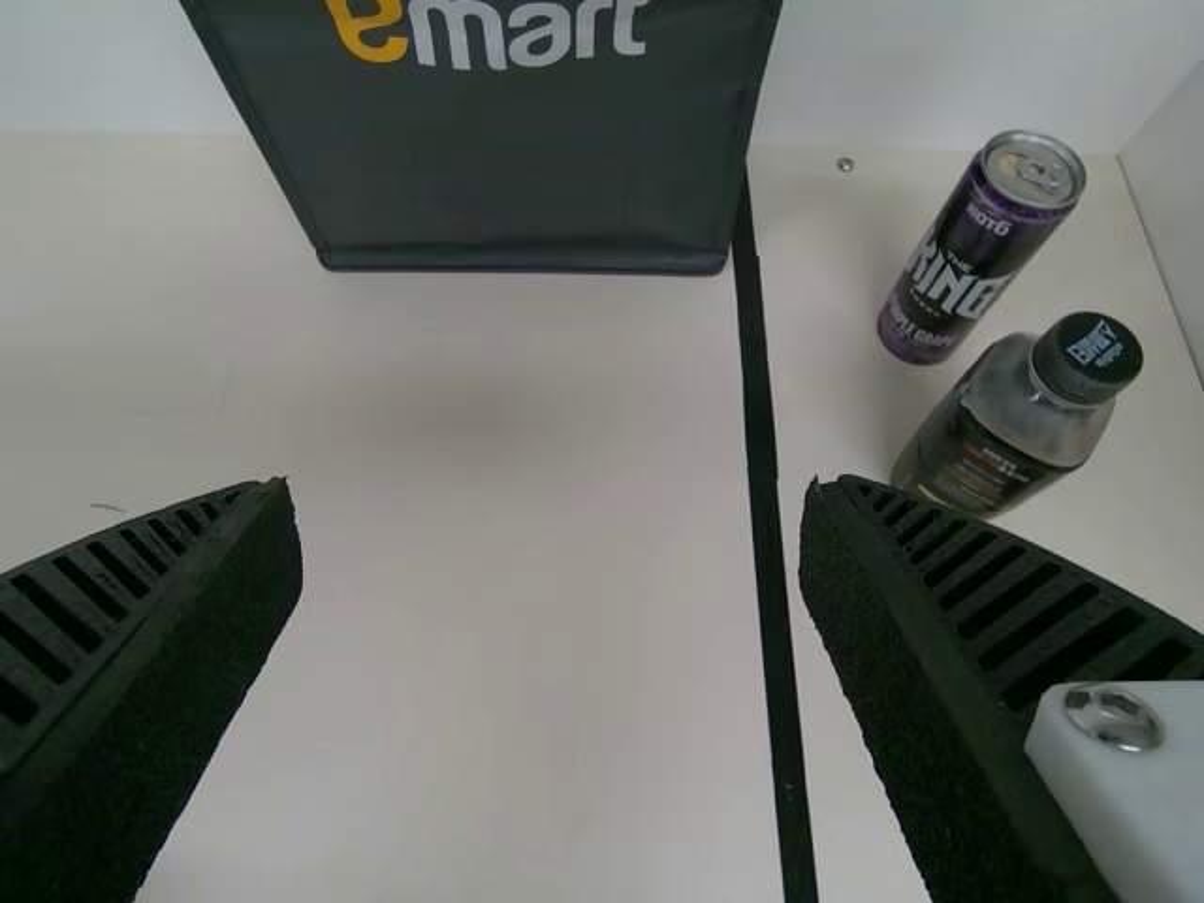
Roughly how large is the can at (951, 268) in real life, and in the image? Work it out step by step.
True span ≈ 15.7 cm
Opposite edges: (886, 347), (1058, 141)
Span in pixels = √((1058 − 886)² + (347 − 141)²) = 268 px
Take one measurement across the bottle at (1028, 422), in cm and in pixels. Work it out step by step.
True span ≈ 6.7 cm
Opposite edges: (967, 371), (1079, 465)
Span in pixels = √((1079 − 967)² + (465 − 371)²) = 146 px
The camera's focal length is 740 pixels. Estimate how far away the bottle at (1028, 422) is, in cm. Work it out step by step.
Depth = focal length × true span ÷ span in pixels = 740 × 6.7 ÷ 146 = 34.0 cm
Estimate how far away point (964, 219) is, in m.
0.401
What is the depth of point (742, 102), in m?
0.406
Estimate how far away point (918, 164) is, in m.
0.586
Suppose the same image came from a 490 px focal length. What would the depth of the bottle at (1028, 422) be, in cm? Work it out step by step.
Depth = focal length × true span ÷ span in pixels = 490 × 6.7 ÷ 146 = 22.5 cm
